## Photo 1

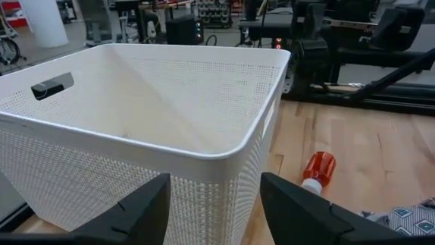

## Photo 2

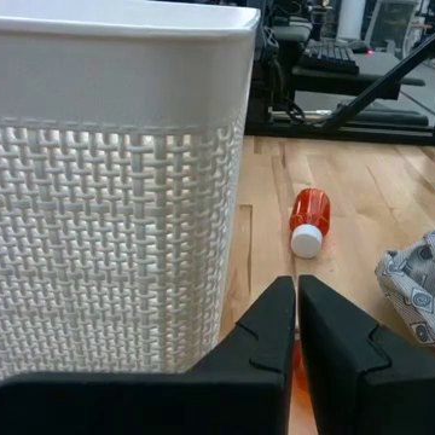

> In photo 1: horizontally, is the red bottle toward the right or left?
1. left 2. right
2. right
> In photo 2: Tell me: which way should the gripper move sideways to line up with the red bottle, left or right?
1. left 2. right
2. right
